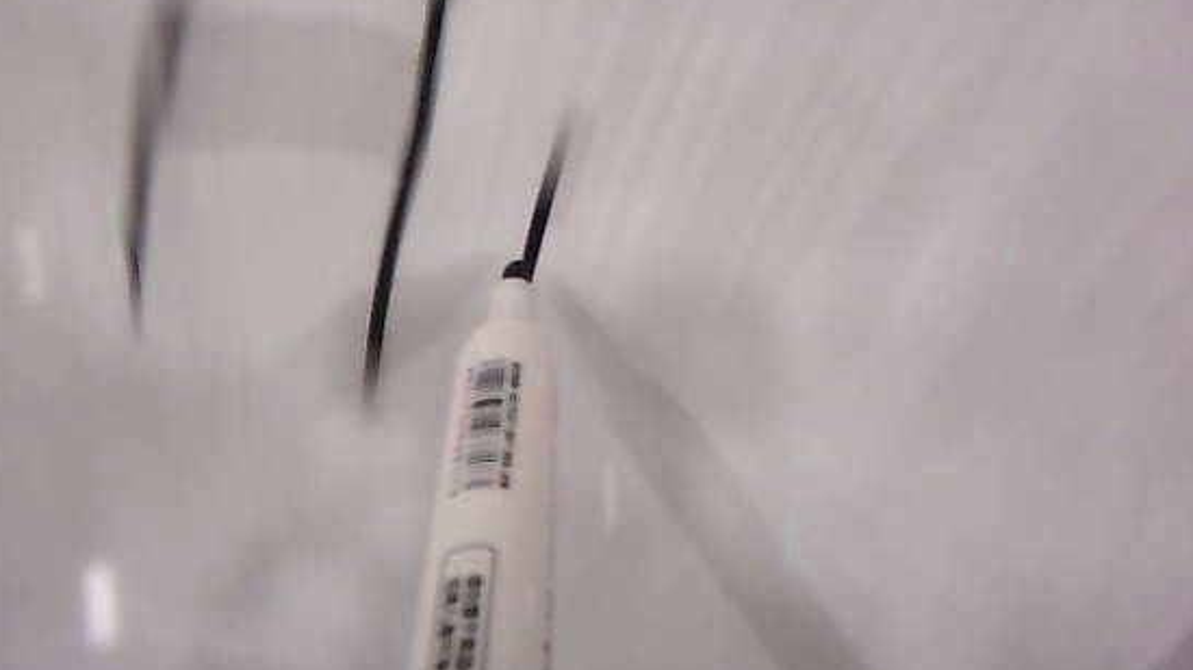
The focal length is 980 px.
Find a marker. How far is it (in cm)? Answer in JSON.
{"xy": [482, 582], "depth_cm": 10.7}
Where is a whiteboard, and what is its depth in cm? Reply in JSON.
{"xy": [933, 194], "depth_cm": 15.2}
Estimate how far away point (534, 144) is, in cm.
16.4
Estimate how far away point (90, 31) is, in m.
0.175
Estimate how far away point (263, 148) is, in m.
0.177
